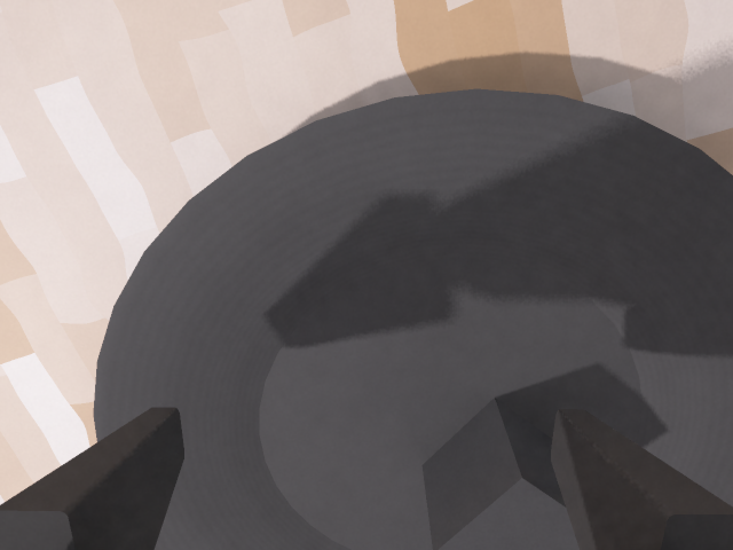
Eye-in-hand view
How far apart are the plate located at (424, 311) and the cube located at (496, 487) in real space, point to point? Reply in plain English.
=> The actual distance between the plate located at (424, 311) and the cube located at (496, 487) is close to 4.8 cm.
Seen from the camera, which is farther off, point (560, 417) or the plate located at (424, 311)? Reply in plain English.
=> Of the pair point (560, 417) and the plate located at (424, 311), the one farther out is the plate located at (424, 311).
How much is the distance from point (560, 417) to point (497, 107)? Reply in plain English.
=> The distance separating point (560, 417) and point (497, 107) is roughly 7.0 cm.
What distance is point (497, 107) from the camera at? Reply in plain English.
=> The camera sees point (497, 107) at a depth of 12.3 cm.
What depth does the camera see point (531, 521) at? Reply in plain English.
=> Seen from the camera, point (531, 521) lies at a depth of 14.3 cm.
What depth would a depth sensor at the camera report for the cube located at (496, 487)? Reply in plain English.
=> The camera is separated from the cube located at (496, 487) by 14.3 cm.
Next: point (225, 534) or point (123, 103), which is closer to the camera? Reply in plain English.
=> Between point (225, 534) and point (123, 103), the one that comes first in depth is point (123, 103).
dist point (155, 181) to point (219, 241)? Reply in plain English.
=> The direct distance between point (155, 181) and point (219, 241) works out to 2.6 cm.
